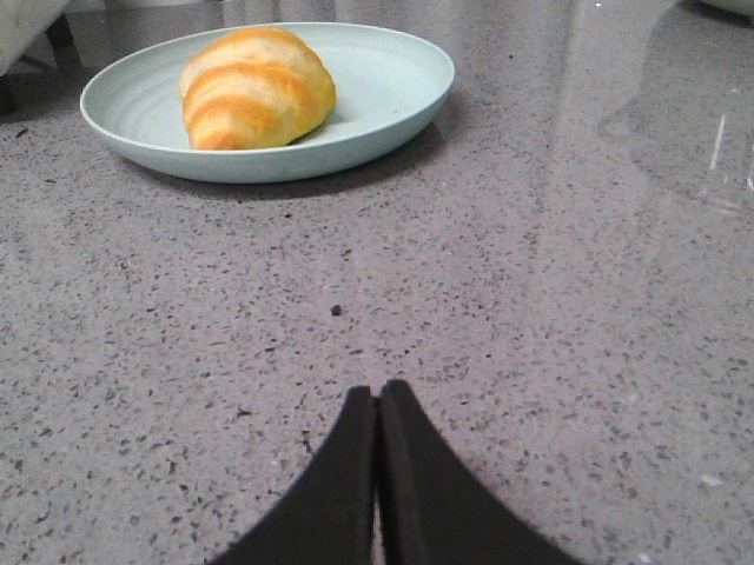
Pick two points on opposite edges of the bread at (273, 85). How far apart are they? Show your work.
True size ≈ 7.9 cm
Edges: (181, 95), (332, 80)
Size in pixels = √((332 − 181)² + (95 − 80)²) = 152 px
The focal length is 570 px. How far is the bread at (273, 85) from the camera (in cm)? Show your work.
Depth = focal length × true size ÷ size in pixels = 570 × 7.9 ÷ 152 = 29.6 cm
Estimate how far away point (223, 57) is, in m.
0.30
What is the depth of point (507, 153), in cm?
30.0
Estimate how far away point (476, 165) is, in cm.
29.0
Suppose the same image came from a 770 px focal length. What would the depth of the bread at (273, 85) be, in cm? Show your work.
Depth = focal length × true size ÷ size in pixels = 770 × 7.9 ÷ 152 = 40.0 cm
